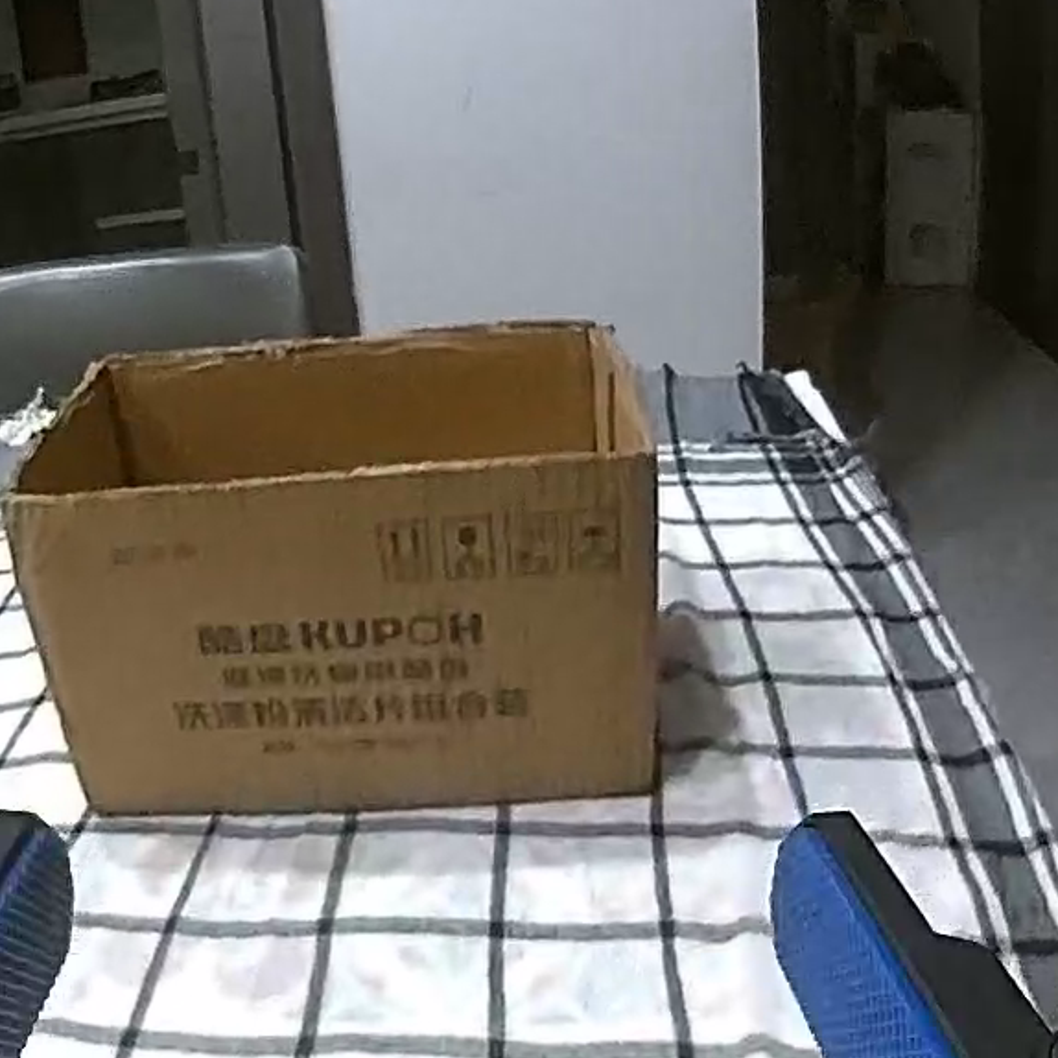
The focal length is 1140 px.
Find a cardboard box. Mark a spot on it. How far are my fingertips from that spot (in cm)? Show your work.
Where the fingertips would meet: at (433, 826), depth ≈ 12.9 cm
Cardboard box: at (308, 568), depth ≈ 39.1 cm
Forward = object depth - fingertip depth = 39.1 - 12.9 = 26.2 cm
Right of the fingertips ≈ -4.1 cm
Down from the fingertips ≈ -1.7 cm
Total distance = √(forward² + right² + down²) = √(26.2² + (-4.1)² + (-1.7)²) = 26.6 cm
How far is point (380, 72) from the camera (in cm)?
149.9
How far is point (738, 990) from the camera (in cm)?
34.3
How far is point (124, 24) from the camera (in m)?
3.67
